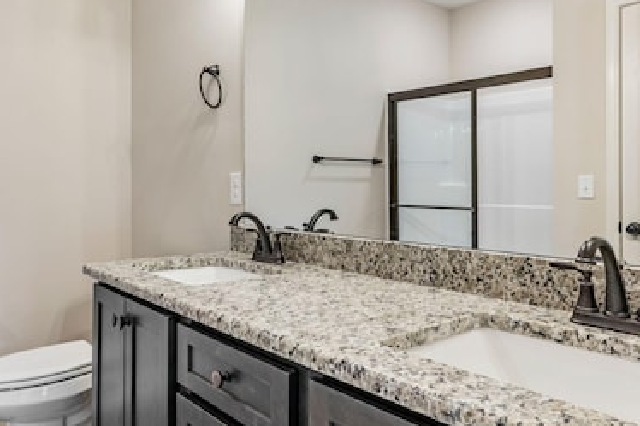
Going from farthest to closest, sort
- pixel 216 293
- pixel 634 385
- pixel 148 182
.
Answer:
1. pixel 148 182
2. pixel 216 293
3. pixel 634 385

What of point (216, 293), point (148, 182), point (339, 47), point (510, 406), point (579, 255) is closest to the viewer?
point (510, 406)

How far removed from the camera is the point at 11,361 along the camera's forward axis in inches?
81.5

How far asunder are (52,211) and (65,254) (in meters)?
0.22

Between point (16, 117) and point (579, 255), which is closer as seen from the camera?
point (579, 255)

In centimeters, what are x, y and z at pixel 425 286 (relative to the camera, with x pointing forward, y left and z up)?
(140, -27, -19)

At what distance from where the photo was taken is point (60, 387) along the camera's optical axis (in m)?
1.92

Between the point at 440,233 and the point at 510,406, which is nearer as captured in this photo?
the point at 510,406

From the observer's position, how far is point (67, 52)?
2553 millimetres

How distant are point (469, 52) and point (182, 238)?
154 cm

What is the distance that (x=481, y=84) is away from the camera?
131cm

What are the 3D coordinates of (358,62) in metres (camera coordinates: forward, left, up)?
(1.64, -0.12, 0.47)

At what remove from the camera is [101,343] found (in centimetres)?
169

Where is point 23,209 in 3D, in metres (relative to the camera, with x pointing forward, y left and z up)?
(2.47, 1.35, 0.02)

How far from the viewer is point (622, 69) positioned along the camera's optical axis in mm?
1043

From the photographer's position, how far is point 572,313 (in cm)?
105

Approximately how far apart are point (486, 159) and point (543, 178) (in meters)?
0.16

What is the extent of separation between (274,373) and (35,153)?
6.72ft

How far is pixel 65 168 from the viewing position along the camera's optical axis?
258cm

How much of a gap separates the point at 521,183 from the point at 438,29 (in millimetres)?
456

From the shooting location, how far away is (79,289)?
2.66m

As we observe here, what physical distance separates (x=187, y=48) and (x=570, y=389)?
1.96m

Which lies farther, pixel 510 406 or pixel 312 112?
pixel 312 112
